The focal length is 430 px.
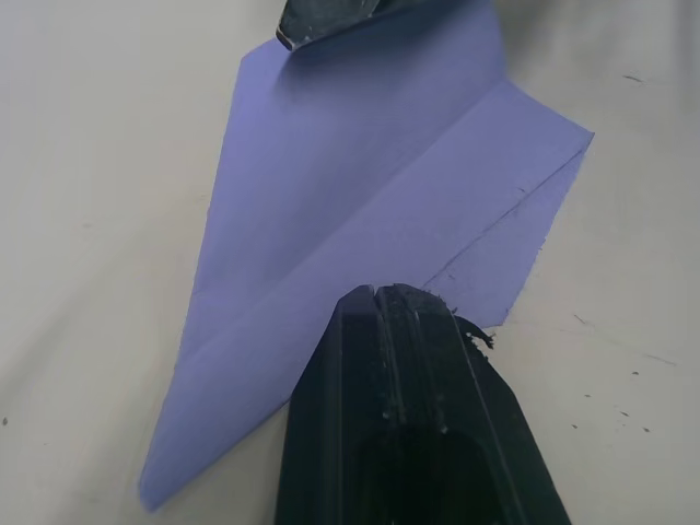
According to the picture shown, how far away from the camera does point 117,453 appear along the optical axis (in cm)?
8.5

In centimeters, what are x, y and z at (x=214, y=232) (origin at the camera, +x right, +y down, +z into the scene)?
(-3.4, -0.7, 10.8)

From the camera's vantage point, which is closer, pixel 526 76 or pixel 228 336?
pixel 228 336

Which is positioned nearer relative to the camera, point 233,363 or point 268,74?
point 233,363

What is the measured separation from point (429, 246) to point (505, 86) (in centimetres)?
6.0

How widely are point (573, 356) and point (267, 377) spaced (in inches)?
2.60

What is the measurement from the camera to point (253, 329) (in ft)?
0.308

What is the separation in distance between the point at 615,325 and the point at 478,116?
0.214ft

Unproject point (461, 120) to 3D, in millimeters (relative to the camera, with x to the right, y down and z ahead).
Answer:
(31, -40, 121)

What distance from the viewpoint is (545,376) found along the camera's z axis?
0.299 ft

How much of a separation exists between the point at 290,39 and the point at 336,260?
5.4cm

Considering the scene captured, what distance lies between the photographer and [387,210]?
0.359ft

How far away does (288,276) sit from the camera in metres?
0.100

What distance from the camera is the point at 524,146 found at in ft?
0.382

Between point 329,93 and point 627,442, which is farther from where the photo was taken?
point 329,93

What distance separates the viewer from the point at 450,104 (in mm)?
123

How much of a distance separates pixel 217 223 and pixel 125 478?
0.059 metres

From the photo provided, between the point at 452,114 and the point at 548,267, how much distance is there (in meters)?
0.051

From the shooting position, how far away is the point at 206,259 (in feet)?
0.343

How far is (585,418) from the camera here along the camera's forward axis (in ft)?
0.288

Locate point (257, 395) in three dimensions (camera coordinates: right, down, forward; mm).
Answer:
(-19, 27, 86)
